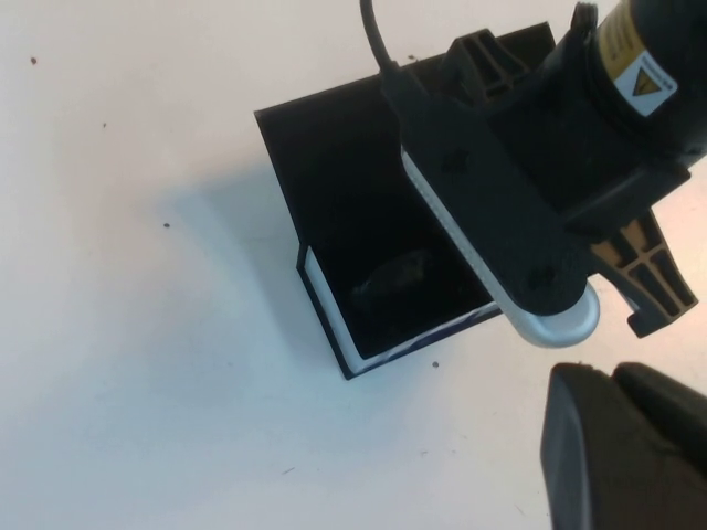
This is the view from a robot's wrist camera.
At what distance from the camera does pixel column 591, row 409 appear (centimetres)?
9.2 centimeters

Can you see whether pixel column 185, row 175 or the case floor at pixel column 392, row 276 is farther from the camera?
Pixel column 185, row 175

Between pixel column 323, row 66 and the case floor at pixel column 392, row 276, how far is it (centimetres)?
16.3 centimeters

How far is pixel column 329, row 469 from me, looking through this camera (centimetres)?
32.7 centimeters

